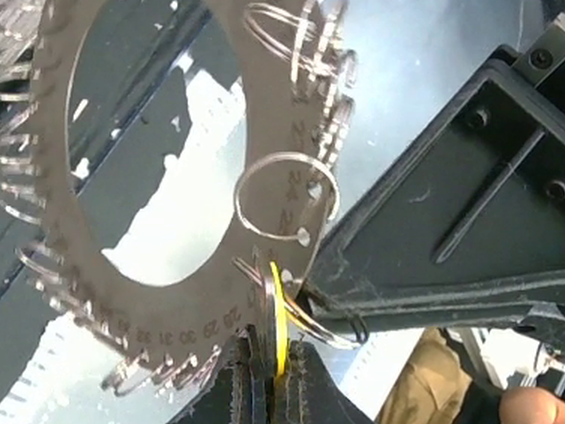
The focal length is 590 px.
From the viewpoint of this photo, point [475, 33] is 67 cm away.
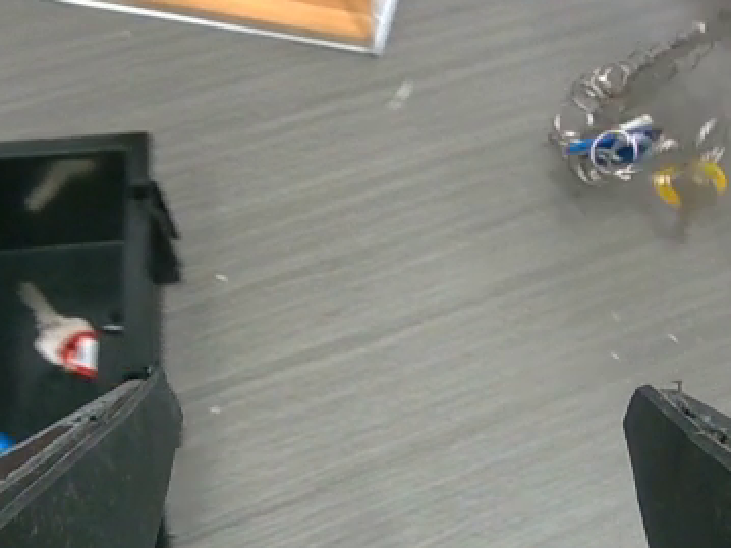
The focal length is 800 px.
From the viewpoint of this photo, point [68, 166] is 38 cm away.
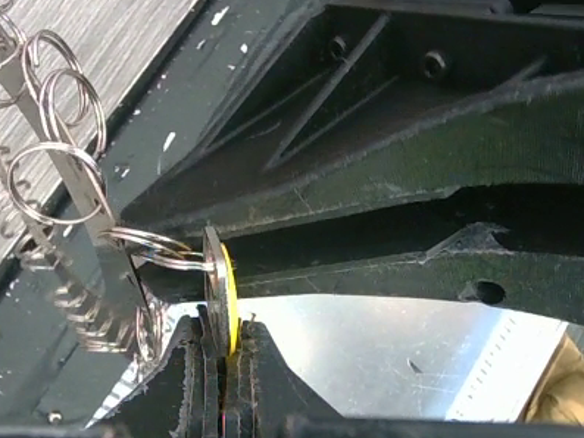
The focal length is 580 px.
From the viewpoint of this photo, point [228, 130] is 14 cm away.
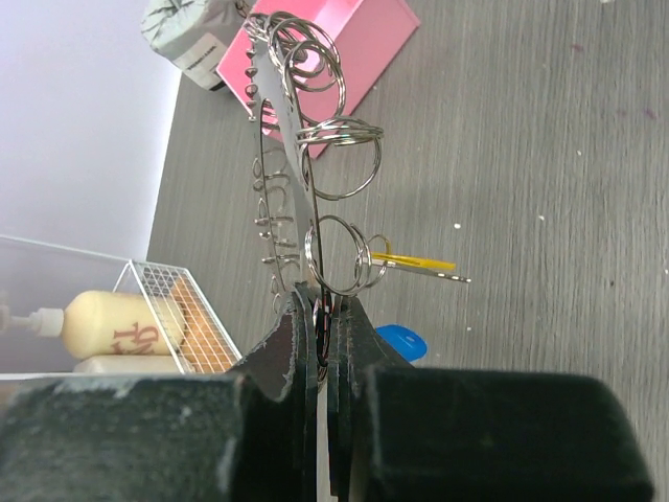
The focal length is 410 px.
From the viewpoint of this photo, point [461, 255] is 32 cm away.
